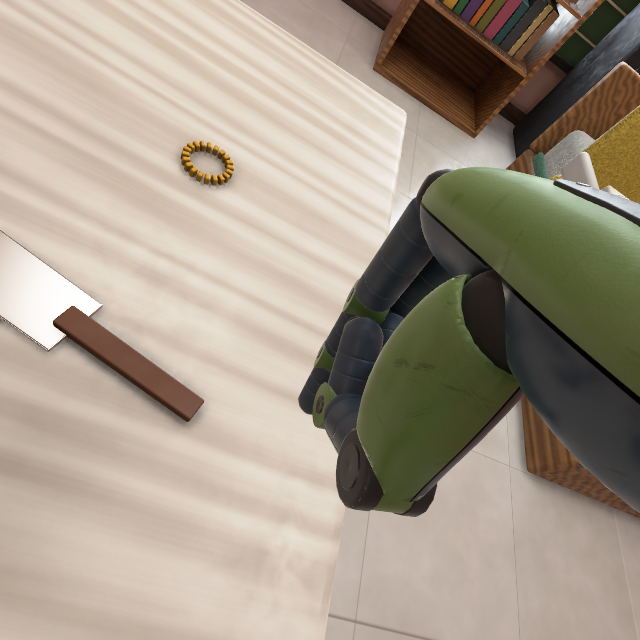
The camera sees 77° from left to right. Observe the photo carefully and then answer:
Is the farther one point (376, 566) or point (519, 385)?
point (376, 566)

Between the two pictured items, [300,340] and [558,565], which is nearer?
[300,340]

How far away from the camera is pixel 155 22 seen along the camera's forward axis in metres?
0.576

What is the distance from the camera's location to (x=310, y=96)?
2.196 feet

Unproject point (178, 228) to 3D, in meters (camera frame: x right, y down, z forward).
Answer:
(-0.155, -0.100, 0.441)

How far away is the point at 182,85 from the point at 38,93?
0.575 ft

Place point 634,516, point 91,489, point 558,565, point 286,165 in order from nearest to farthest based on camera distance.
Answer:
1. point 91,489
2. point 286,165
3. point 558,565
4. point 634,516

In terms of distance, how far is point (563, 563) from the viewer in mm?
1488

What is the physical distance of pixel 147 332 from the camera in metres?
0.376

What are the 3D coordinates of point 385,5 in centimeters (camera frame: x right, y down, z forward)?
(45.6, -219.0, 280.8)

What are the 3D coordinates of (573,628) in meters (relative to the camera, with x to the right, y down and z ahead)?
(0.870, 1.058, 1.383)

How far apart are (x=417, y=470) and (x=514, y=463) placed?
176.4 centimetres

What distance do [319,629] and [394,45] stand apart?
3266 mm

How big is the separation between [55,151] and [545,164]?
104.00 inches

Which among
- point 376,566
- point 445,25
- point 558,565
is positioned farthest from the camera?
point 445,25

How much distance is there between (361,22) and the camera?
9.106 feet

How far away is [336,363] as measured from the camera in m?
0.147

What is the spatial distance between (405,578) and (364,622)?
0.177 meters

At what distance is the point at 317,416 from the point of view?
0.149 meters

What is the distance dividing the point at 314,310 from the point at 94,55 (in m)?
0.416

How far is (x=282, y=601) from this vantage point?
32.8 cm

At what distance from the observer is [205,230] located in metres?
0.456

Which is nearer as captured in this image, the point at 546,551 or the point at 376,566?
the point at 376,566
